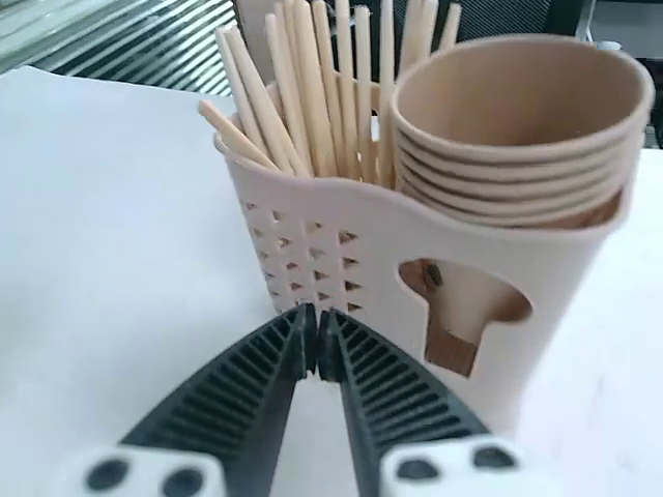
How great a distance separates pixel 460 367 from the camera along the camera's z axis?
9.12 inches

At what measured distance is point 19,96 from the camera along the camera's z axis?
0.62 metres

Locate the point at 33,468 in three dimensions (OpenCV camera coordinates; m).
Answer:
(-0.166, 0.129, 0.267)

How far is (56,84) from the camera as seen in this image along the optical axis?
0.64m

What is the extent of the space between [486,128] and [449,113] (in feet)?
0.06

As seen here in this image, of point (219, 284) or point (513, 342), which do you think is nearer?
point (513, 342)

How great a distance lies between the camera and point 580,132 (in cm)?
17.3

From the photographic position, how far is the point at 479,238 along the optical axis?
0.505 ft

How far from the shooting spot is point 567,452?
0.786 feet

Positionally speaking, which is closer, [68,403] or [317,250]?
[317,250]

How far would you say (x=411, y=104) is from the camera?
0.18m

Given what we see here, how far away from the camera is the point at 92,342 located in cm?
32.5

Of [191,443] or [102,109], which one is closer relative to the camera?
[191,443]

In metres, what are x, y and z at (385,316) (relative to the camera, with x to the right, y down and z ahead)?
(0.028, 0.035, 0.218)

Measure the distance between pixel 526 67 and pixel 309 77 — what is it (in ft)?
0.30

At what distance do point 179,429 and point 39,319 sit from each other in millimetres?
318

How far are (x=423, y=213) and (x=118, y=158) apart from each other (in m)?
0.42
